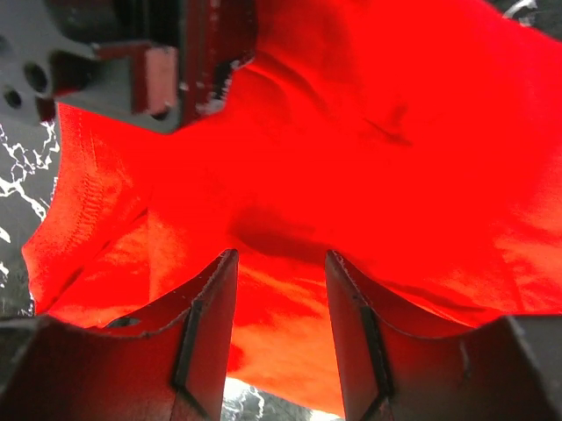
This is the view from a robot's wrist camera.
### Depth to point <160, 188>, please. Give it in centimetres. No need to be exact. Leave out the unit.
16

### What's the 3D distance point <27, 158> to point <160, 188>? Give it in centimetres. No need to be exact. Leave out the unit.
8

### depth of point <351, 166>
Give it in centimetres. No need to be exact. Leave out the unit.
15

